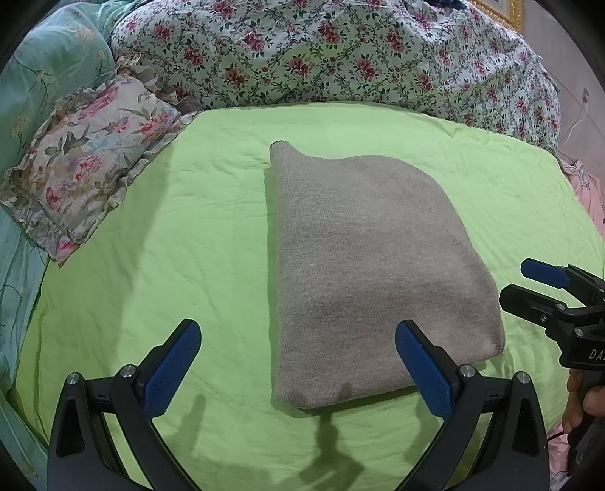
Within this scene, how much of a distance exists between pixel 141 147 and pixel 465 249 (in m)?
0.557

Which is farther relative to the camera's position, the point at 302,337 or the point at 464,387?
the point at 302,337

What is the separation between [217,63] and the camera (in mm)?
371

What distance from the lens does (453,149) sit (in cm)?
37.0

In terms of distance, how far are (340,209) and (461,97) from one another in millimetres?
588

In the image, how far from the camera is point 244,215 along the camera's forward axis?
0.299 m

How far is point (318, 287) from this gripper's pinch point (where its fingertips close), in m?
0.056

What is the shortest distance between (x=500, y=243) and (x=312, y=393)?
0.337 metres

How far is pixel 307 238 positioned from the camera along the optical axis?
0.206 meters

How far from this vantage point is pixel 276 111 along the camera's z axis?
0.439 meters

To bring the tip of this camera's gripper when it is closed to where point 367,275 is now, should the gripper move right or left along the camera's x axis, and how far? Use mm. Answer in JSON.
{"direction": "right", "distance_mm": 56}

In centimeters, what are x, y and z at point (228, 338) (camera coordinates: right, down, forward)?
(-7.1, 8.6, 21.4)

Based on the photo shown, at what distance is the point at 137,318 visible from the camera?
0.219 m

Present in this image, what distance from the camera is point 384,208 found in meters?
0.230

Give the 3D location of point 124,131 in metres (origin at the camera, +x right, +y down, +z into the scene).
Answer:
(-0.338, -0.231, 0.309)

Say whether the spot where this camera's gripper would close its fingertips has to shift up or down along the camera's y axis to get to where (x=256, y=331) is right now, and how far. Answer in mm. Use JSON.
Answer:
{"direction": "down", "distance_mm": 44}

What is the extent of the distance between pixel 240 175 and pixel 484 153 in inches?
20.32

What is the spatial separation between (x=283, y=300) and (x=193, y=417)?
0.150m

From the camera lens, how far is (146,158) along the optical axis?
0.370 metres

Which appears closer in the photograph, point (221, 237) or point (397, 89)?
point (221, 237)

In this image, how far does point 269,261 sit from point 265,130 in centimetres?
28.5

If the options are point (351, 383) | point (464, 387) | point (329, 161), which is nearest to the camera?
point (464, 387)

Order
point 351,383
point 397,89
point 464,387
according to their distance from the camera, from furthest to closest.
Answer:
point 397,89
point 351,383
point 464,387

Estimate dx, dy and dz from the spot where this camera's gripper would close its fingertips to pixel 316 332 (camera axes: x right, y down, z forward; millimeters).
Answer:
(13, 29, 44)

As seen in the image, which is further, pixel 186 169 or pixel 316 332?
pixel 186 169

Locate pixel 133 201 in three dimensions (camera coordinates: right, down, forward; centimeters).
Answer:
(-29.0, -8.7, 32.2)

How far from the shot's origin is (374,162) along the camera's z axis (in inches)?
11.39
